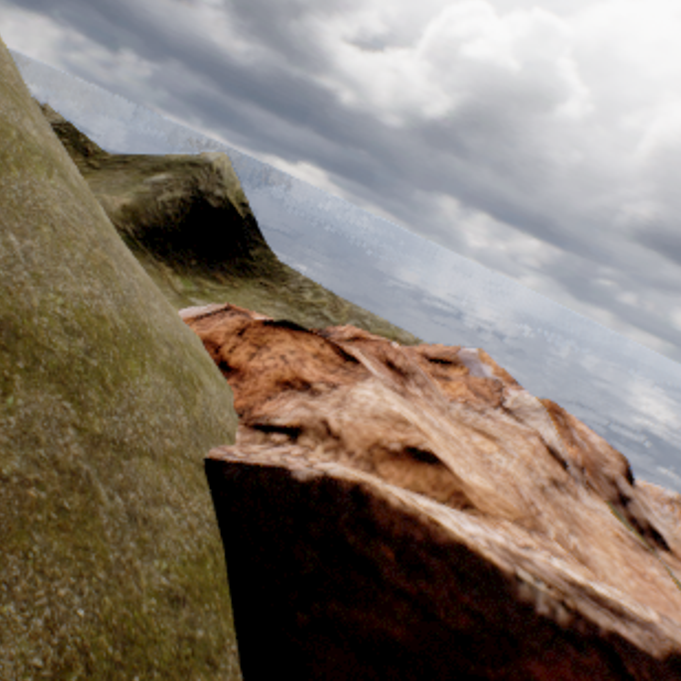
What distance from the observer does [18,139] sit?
10.3 metres

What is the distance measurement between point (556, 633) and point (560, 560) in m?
1.50

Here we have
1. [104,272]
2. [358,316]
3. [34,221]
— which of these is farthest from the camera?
[358,316]

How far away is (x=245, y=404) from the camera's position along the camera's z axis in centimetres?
1434

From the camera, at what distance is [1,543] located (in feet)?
22.9

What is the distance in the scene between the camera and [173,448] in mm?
10510

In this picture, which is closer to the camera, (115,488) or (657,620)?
(115,488)

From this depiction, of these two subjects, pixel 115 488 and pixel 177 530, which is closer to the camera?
pixel 115 488

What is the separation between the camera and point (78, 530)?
798cm

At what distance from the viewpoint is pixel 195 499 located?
34.5ft

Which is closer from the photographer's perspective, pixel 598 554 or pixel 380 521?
pixel 380 521

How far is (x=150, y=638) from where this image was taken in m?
8.48

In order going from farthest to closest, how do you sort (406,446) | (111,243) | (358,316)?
(358,316), (406,446), (111,243)

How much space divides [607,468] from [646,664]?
18.8 meters

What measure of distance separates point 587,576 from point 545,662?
190 cm

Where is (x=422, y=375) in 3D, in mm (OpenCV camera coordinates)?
(2098, 849, 19936)

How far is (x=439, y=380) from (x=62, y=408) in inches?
621

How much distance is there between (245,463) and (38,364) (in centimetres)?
406

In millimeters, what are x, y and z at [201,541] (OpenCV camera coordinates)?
(-2024, 2779, 10187)

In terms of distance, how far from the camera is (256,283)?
29.6 meters

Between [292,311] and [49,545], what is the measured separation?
21.5 metres

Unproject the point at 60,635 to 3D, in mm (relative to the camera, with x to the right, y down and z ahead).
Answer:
(-2885, 2965, 7266)

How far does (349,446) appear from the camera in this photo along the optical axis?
1311cm
